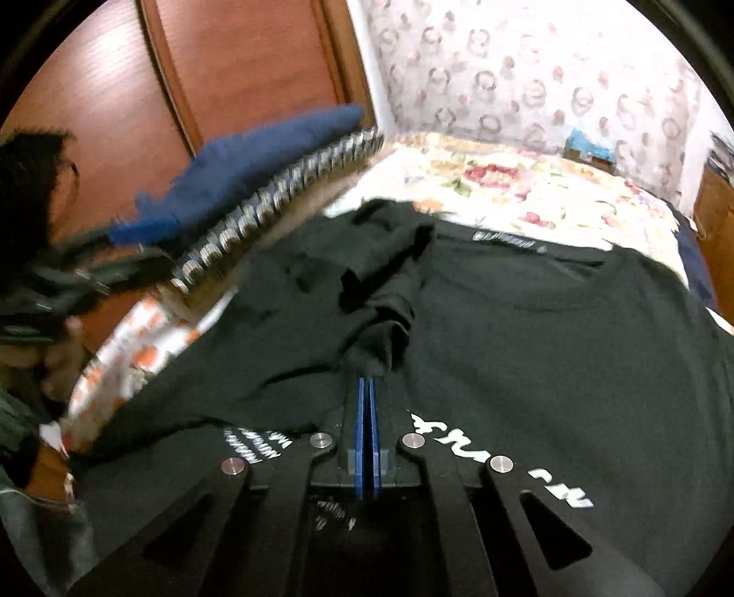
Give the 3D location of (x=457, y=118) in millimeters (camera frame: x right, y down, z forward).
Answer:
(585, -1253, 1454)

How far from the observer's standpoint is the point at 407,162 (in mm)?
906

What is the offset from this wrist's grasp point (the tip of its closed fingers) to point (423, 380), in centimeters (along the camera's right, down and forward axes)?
(3.1, 0.2, 2.6)

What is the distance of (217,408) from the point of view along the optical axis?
0.150 meters

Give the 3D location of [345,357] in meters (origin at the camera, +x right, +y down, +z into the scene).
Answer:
(-0.013, 0.026, 0.168)

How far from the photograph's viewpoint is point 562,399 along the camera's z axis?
128 millimetres

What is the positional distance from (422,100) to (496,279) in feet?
6.246

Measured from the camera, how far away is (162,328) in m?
0.253

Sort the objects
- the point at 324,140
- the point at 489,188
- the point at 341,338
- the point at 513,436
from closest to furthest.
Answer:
the point at 513,436 < the point at 341,338 < the point at 324,140 < the point at 489,188

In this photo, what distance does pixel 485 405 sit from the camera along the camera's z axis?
0.138 meters

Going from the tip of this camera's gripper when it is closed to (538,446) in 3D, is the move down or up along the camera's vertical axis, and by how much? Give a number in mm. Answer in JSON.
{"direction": "down", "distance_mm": 33}

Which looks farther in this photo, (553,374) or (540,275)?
(540,275)

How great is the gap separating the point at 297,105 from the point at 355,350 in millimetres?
1005

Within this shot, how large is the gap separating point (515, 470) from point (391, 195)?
2.575ft

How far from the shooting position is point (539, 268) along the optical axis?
0.629ft

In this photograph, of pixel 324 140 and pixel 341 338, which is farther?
pixel 324 140

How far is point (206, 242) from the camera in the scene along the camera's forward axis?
193mm

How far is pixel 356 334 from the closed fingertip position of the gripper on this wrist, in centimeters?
4.9

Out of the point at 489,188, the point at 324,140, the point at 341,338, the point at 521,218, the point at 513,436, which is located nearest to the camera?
the point at 513,436

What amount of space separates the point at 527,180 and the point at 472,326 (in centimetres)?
84.9

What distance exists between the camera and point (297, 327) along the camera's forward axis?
0.184 m

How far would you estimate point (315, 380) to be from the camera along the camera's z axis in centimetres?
15.9

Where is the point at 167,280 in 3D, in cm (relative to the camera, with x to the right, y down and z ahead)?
(-15.0, -2.4, 17.4)

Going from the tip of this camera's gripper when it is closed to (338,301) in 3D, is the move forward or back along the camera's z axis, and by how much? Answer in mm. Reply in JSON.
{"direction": "forward", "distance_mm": 62}

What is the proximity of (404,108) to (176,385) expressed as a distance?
2.089 meters

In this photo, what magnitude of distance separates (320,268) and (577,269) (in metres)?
0.208

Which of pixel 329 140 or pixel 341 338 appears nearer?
pixel 341 338
